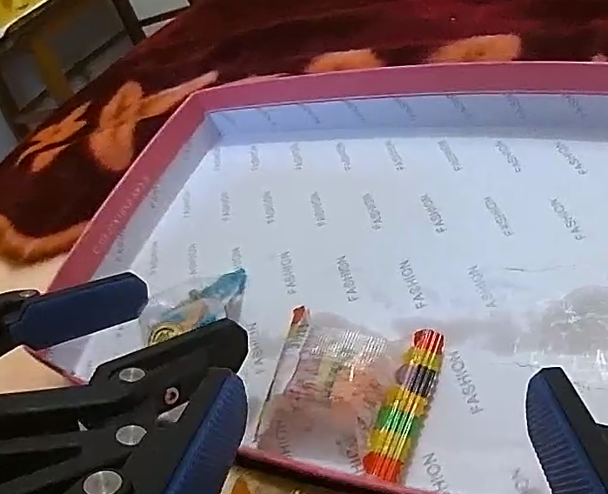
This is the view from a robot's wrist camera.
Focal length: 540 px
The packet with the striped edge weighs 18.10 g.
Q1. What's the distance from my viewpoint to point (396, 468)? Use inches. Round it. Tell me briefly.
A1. I'd say 6 in.

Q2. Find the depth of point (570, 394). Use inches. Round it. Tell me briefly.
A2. 4 in or so.

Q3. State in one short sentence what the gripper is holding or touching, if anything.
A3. The gripper doesn't appear to be holding anything.

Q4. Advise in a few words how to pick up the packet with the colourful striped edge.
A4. Grip it gently, without crushing it.

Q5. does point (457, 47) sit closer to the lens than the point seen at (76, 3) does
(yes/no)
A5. Yes

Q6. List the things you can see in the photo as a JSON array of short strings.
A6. ["shallow box with a pink rim and white printed lining", "clear packet with striped red, yellow and green edge", "clear and blue packet", "crinkled clear plastic", "dark red blanket with orange pattern", "black and blue gripper fingers"]

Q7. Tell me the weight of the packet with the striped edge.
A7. 18.10 g

